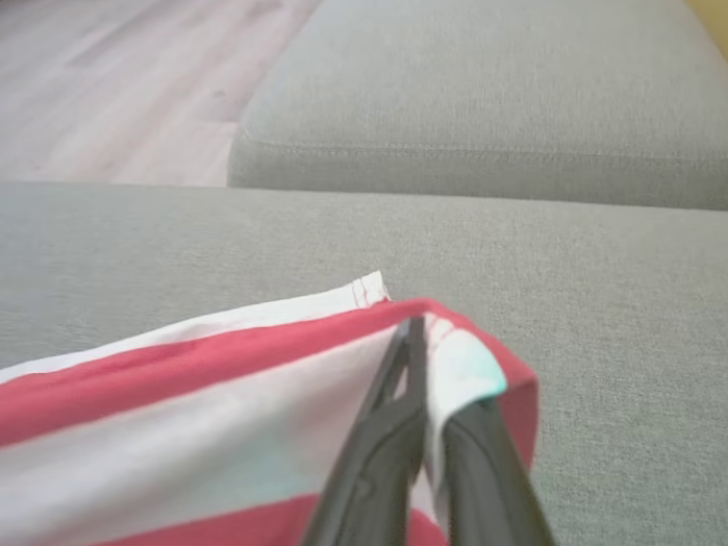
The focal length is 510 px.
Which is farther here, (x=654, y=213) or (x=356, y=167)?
(x=356, y=167)

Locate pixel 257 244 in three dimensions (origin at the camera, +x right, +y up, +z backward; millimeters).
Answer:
(-67, 18, -338)

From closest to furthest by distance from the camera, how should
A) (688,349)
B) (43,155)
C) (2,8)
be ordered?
1. (688,349)
2. (43,155)
3. (2,8)

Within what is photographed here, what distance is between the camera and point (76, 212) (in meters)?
0.398

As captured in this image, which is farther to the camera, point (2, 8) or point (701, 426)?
point (2, 8)

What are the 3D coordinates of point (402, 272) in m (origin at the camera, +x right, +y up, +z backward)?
(0.023, 0.000, -0.300)

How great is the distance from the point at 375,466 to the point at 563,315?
8.58 inches

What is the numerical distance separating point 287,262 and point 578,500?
8.13 inches

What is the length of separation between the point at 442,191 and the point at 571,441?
1.035 feet

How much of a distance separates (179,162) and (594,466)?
3.760ft

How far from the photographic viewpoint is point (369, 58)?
22.39 inches

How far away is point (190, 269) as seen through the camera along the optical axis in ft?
1.056

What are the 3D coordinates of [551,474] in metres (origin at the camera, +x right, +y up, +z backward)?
(0.077, -0.083, -0.200)

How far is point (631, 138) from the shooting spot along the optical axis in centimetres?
44.5

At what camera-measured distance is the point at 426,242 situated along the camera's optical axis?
0.323 m

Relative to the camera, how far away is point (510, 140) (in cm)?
46.5

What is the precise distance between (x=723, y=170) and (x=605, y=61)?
16.8 cm

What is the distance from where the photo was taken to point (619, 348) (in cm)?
24.2

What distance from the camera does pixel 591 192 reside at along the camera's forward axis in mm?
455

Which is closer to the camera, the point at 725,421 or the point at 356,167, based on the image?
the point at 725,421

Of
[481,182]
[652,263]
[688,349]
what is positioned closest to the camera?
[688,349]

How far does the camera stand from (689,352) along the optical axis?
23.6cm

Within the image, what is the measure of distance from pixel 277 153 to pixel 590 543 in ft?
1.436
